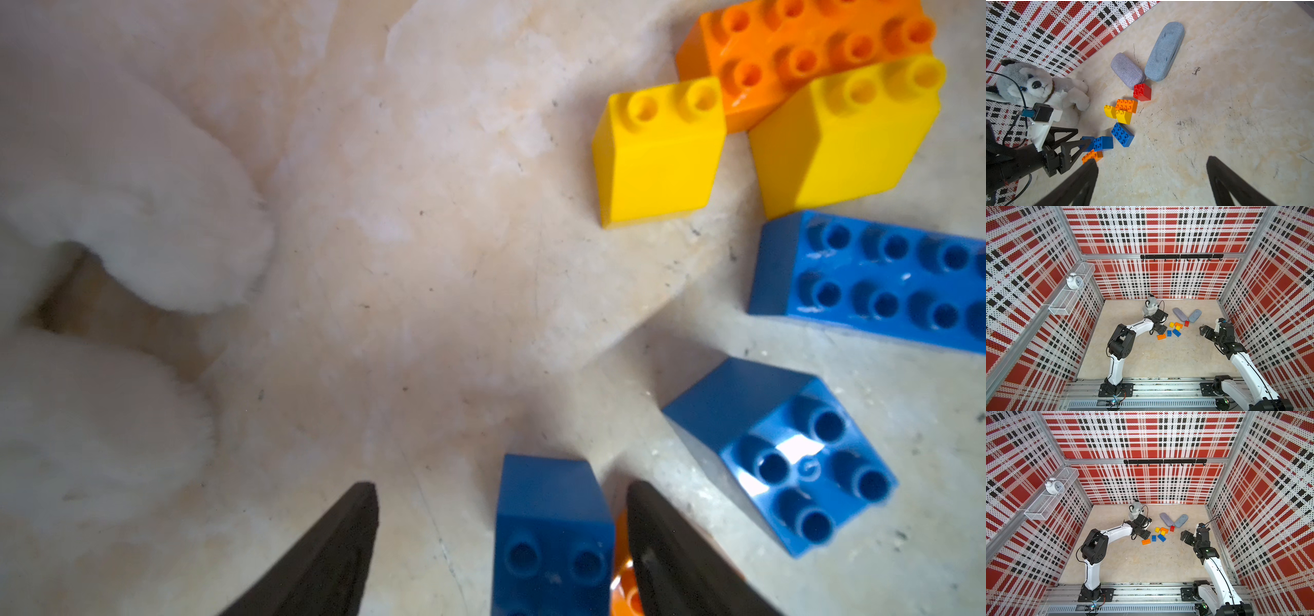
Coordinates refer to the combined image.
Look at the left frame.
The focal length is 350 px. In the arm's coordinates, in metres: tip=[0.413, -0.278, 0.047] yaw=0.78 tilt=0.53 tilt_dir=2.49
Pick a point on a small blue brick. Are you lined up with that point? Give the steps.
Small blue brick: at (551, 533)
Going straight down, the gripper lands at: (498, 499)
Error right in the picture ≈ 0.013 m
Error up in the picture ≈ -0.002 m
Picture right, in the arm's axes = (cos(yaw), sin(yaw)) = (cos(0.78), sin(0.78)) = (0.711, 0.703)
Picture up, in the arm's axes = (-sin(yaw), cos(yaw)) = (-0.703, 0.711)
Move = error right · picture right + error up · picture up = 0.013 · (0.711, 0.703) + (-0.002) · (-0.703, 0.711) = (0.011, 0.008) m
Target = tip + move = (0.413, -0.278) + (0.011, 0.008) = (0.424, -0.270) m
Distance to move = √(0.011² + 0.008²) = 0.014 m
Lined up (within 0.02 m)? 0.014 < 0.02, so yes
